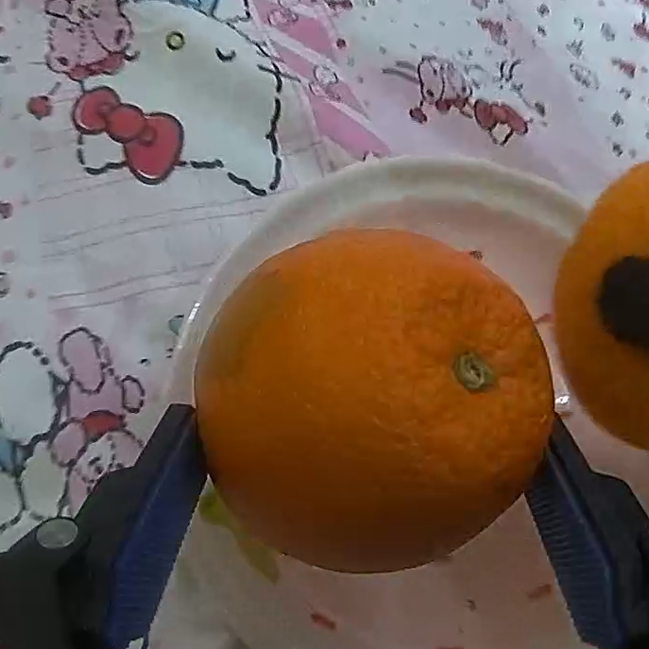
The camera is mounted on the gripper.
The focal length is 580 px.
Depth-wise, of the smooth round orange at pixel <370, 378> and the white plate, the nearer is the smooth round orange.
The width of the smooth round orange at pixel <370, 378> is 6.2 cm.
